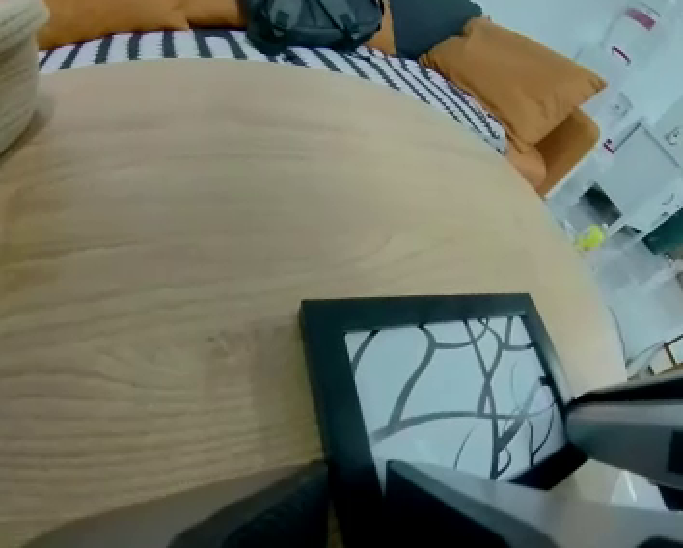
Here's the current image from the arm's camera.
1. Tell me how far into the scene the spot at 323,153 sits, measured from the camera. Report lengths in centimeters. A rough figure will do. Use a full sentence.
The distance from the camera to the spot at 323,153 is 21cm.
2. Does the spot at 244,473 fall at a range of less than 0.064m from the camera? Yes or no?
no
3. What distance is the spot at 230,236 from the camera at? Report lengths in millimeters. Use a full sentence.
The spot at 230,236 is at a depth of 145mm.
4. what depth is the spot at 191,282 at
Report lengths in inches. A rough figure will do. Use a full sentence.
The z-distance from the camera to the spot at 191,282 is 5in.
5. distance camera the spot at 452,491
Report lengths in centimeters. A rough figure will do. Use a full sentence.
The estimated depth of the spot at 452,491 from the camera is 6cm.
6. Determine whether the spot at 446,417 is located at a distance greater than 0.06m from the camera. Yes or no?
yes
